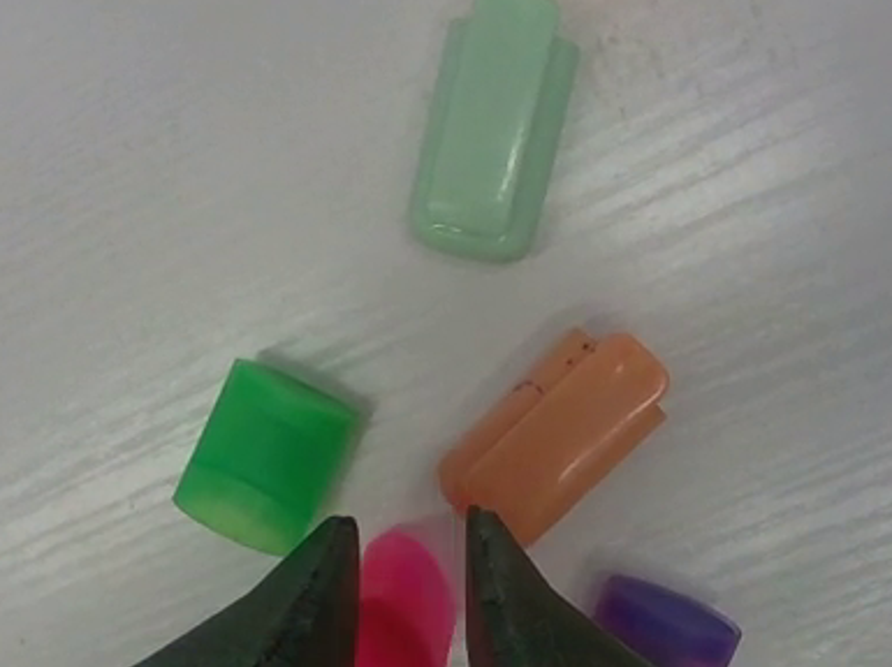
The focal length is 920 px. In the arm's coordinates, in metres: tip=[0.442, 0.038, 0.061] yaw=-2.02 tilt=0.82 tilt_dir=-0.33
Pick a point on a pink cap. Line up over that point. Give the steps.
Pink cap: at (408, 563)
Going straight down, the gripper lands at: (436, 506)
Offset right in the image ≈ -0.005 m
Offset up in the image ≈ -0.009 m
Image right, in the arm's axes = (cos(yaw), sin(yaw)) = (cos(-2.02), sin(-2.02)) = (-0.434, -0.901)
Image up, in the arm's axes = (-sin(yaw), cos(yaw)) = (0.901, -0.434)
Move = offset right · image right + offset up · image up = -0.005 · (-0.434, -0.901) + (-0.009) · (0.901, -0.434) = (-0.006, 0.008) m
New position = tip + move = (0.442, 0.038) + (-0.006, 0.008) = (0.436, 0.046) m
Distance to move = √((-0.006)² + 0.008²) = 0.010 m
Lined up before moving (within 0.02 m)? 0.010 < 0.02, so yes
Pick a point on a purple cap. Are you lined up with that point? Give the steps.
Purple cap: at (666, 626)
Going straight down, the gripper lands at: (436, 506)
Offset right in the image ≈ 0.043 m
Offset up in the image ≈ -0.019 m
Image right, in the arm's axes = (cos(yaw), sin(yaw)) = (cos(-2.02), sin(-2.02)) = (-0.434, -0.901)
Image up, in the arm's axes = (-sin(yaw), cos(yaw)) = (0.901, -0.434)
Move = offset right · image right + offset up · image up = 0.043 · (-0.434, -0.901) + (-0.019) · (0.901, -0.434) = (-0.036, -0.030) m
New position = tip + move = (0.442, 0.038) + (-0.036, -0.030) = (0.406, 0.008) m
Distance to move = √((-0.036)² + (-0.030)²) = 0.047 m
Lined up (within 0.02 m)? 0.047 ≥ 0.02, so no
